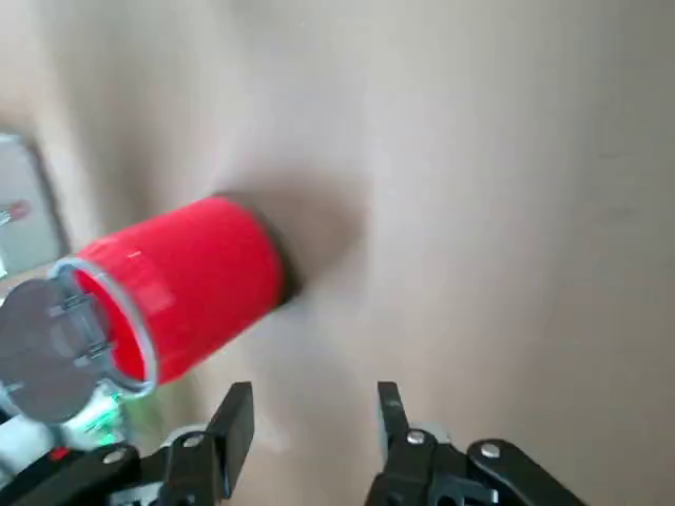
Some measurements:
<question>Fingertips to the can seen at 195,280: how far?
[1] 52 cm [2] 18 cm [3] 31 cm</question>
<answer>[3] 31 cm</answer>
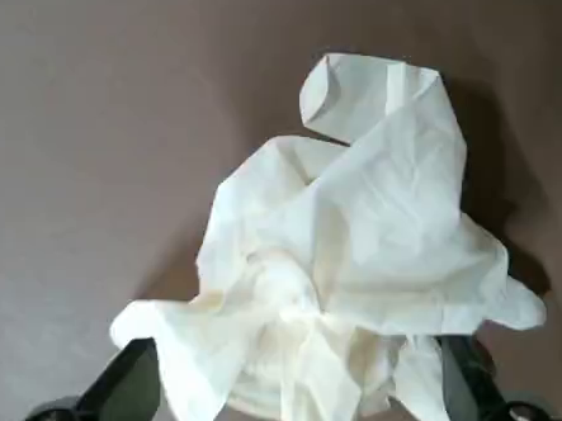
<question>Fingertips to the gloves seen at 330,256: how far? Roughly is fine.</question>
<answer>3 cm</answer>
